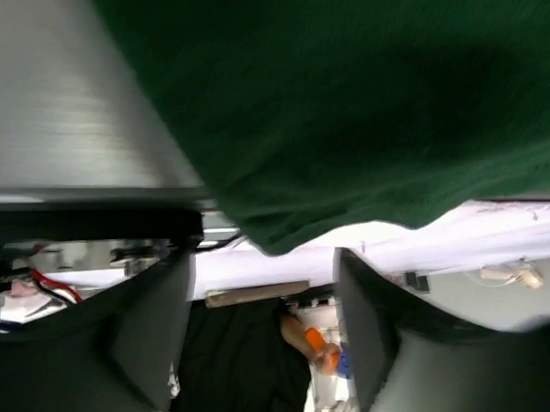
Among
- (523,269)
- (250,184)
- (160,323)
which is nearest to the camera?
(250,184)

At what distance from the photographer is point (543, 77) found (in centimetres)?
5.8

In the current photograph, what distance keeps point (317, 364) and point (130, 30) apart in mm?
1069

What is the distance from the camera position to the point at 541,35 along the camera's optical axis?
5.3cm

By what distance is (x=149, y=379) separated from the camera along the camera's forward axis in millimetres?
106

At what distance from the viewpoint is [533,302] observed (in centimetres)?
88.8

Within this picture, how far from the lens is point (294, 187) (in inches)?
3.14

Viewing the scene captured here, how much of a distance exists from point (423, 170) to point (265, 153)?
3.0 cm

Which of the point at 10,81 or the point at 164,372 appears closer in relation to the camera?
the point at 10,81

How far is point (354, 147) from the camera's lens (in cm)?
7.1

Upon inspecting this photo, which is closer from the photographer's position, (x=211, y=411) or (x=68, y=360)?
(x=68, y=360)

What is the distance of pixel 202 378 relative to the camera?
3.056ft

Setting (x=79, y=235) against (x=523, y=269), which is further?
(x=523, y=269)

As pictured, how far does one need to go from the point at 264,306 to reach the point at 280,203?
96.0cm

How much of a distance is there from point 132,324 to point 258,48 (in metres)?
0.073

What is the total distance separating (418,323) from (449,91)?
4.2cm

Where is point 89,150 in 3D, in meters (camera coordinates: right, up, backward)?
(-0.038, 0.011, -0.079)

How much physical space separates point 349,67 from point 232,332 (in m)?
0.978

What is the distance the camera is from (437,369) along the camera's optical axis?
0.055 meters

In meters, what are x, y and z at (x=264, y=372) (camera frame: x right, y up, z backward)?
(-0.027, -0.417, -0.959)

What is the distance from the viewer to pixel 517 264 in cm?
81.6

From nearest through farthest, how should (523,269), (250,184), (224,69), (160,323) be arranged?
(224,69) → (250,184) → (160,323) → (523,269)

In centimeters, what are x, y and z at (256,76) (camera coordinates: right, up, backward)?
(-0.3, 1.9, -5.7)
